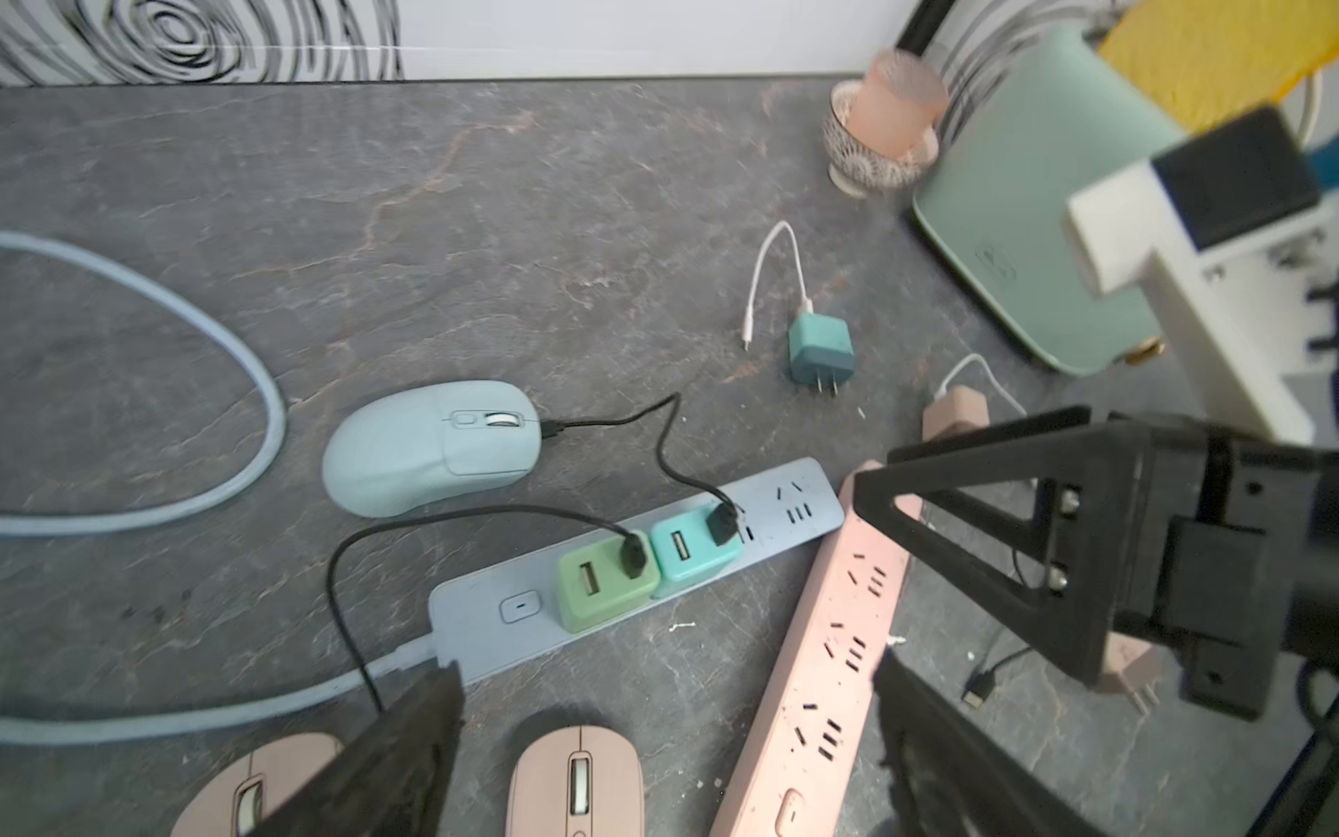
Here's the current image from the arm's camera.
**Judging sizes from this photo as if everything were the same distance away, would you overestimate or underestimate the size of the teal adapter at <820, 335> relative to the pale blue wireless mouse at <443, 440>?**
underestimate

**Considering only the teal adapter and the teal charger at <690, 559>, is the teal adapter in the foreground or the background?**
the background

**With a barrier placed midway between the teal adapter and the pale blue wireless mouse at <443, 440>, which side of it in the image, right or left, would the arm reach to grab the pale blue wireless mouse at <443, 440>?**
left

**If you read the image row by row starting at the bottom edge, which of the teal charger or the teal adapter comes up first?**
the teal charger

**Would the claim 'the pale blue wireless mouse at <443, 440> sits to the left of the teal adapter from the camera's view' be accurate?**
yes

